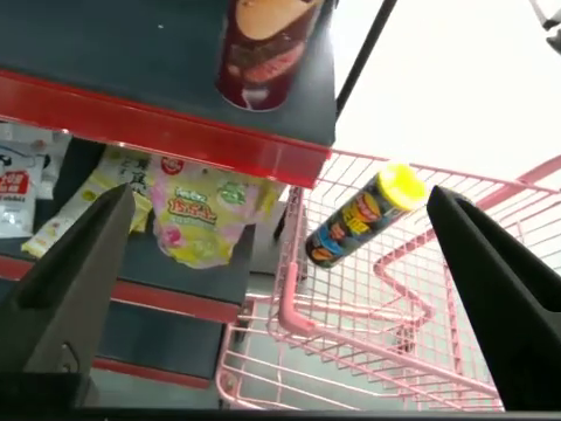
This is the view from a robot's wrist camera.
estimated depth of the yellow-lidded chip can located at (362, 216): 0.52 metres.
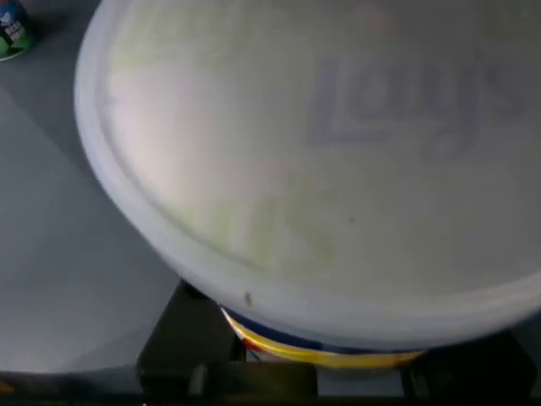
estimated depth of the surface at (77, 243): 0.26 metres.
